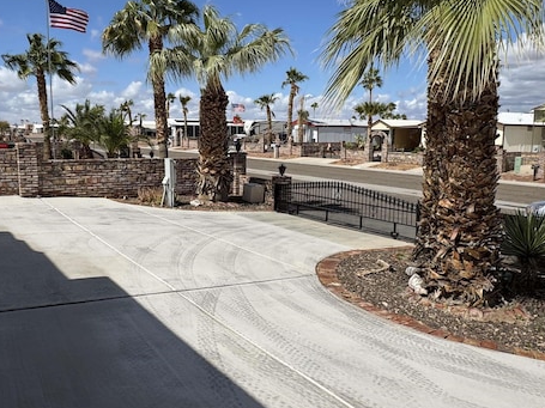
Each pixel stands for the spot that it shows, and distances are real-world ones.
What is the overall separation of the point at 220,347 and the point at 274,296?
1.66 metres

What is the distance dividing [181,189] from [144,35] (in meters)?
5.19

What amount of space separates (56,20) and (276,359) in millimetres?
19055

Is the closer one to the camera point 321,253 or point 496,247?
point 496,247

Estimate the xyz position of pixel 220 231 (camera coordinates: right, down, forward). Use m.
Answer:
(-1.10, 0.58, 9.71)

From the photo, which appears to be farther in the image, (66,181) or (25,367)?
(66,181)

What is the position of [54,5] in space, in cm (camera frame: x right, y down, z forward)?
(-906, -827, 1837)

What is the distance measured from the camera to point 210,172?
13.6m

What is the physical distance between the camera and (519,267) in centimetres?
659

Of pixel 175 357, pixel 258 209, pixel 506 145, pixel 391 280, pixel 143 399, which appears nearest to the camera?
pixel 143 399

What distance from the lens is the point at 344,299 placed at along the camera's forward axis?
6.00 meters

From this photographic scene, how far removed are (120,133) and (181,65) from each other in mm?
5236

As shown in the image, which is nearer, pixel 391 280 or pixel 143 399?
pixel 143 399

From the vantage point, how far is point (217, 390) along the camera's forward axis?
142 inches

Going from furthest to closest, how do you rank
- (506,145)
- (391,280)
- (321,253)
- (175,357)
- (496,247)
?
(506,145)
(321,253)
(391,280)
(496,247)
(175,357)

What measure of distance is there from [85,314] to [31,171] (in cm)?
961

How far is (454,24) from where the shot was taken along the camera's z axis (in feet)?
15.0

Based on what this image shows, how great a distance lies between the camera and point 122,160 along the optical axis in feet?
46.9

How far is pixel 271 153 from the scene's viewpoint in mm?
48734

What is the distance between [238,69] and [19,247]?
25.1ft

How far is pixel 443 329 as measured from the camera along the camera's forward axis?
17.1 feet

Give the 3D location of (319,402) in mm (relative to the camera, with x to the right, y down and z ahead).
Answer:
(347, 1510, 3581)

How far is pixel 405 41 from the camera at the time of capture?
5471 mm
